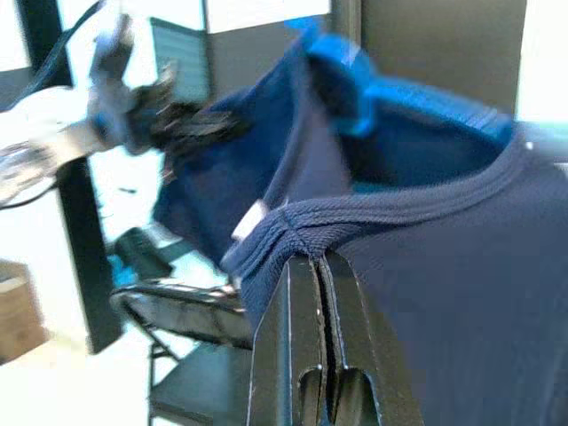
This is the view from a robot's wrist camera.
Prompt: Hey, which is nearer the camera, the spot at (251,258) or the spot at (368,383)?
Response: It's the spot at (368,383).

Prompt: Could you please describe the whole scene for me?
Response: A dark gripper in the foreground is pinching the edge of a navy garment, with a bright blue hanger-like object at its opening. Another robot arm is visible on the left, near the fabric. Behind them are a dark chair, a cardboard box and a brightly lit room.

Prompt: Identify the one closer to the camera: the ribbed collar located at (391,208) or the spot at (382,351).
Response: It's the spot at (382,351).

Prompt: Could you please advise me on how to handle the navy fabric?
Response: Grip the edge gently, without overstretching it.

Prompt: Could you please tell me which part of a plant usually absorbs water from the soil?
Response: The roots usually absorb water from the soil.

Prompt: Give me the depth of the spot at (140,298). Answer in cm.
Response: 79.0 centimetres, roughly.

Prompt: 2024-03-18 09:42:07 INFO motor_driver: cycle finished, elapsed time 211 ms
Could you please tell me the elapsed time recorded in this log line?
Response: The elapsed time recorded is 211 ms.

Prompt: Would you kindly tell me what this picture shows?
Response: It shows a robot gripper holding the edge of a navy garment, with another robot arm in the background.

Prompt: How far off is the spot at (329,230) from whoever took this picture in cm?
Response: 10.3 centimetres or so.

